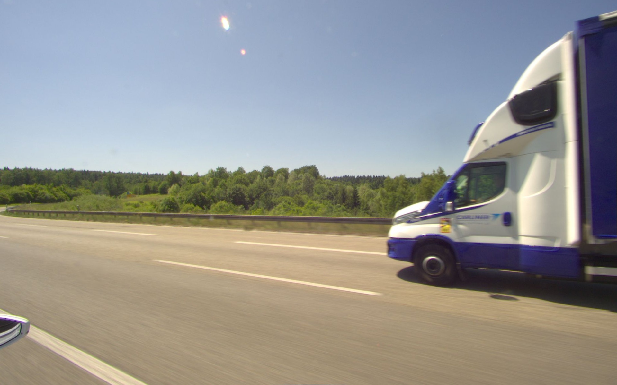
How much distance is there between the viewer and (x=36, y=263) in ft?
25.5

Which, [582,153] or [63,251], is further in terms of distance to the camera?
[63,251]

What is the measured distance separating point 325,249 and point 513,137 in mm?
6144

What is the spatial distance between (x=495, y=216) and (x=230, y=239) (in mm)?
9954

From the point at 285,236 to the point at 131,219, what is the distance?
16455mm

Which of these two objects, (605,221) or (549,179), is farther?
(549,179)

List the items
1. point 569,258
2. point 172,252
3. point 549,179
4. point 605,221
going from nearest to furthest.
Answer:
point 605,221, point 569,258, point 549,179, point 172,252

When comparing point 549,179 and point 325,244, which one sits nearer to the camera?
point 549,179

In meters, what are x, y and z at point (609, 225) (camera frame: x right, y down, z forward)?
(4.09, 0.36, 4.29)

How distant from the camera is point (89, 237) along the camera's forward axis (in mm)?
13684

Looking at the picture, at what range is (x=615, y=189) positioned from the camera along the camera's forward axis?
428 centimetres

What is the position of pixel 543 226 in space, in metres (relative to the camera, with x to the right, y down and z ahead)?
(3.57, 0.40, 4.81)

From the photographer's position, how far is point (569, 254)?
4.60 metres

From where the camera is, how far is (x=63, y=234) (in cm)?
1510

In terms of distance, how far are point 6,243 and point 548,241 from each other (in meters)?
16.5

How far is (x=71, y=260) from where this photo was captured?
8.29 meters

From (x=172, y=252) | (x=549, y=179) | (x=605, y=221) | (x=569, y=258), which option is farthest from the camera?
(x=172, y=252)

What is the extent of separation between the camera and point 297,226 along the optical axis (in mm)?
16861

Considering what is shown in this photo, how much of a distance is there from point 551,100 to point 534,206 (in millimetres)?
1532

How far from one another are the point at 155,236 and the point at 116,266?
6.94m

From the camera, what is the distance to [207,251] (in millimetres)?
9760

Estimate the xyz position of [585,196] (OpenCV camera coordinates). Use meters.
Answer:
(3.92, -0.03, 4.47)

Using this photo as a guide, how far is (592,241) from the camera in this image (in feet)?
14.5
